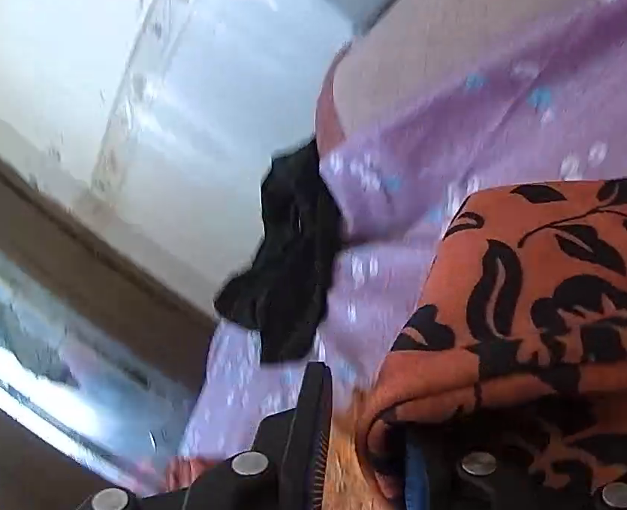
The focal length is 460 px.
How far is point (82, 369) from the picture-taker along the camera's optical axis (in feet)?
3.738

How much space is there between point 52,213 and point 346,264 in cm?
107.9

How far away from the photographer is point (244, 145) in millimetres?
1021

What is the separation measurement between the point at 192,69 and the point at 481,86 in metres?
0.687

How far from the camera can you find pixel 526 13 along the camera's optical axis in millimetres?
364

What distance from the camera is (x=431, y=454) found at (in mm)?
79

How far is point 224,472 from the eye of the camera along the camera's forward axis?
0.247 feet

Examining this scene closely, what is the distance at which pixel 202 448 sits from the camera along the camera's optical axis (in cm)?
67.9

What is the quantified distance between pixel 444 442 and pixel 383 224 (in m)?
0.531

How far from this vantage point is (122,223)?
137.2cm

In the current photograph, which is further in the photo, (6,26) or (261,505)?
(6,26)

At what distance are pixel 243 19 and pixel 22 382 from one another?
3.420 ft

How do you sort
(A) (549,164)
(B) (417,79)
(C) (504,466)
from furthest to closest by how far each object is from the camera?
(B) (417,79)
(A) (549,164)
(C) (504,466)

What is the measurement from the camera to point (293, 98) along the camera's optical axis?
88.9 centimetres

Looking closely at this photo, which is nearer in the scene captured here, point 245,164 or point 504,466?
point 504,466

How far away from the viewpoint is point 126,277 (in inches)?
52.17

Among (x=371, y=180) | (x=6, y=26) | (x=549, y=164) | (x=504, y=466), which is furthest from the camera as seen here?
(x=6, y=26)

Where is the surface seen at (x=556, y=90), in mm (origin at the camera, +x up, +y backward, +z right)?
(160, -380, 231)

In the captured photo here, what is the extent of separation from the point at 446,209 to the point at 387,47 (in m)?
0.212

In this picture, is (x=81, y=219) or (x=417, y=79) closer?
(x=417, y=79)

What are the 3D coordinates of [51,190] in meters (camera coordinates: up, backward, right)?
(0.198, -1.274, -0.829)

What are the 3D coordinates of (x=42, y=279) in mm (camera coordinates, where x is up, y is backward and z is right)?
(-70, -1175, -791)

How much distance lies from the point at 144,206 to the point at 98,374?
50.1 cm
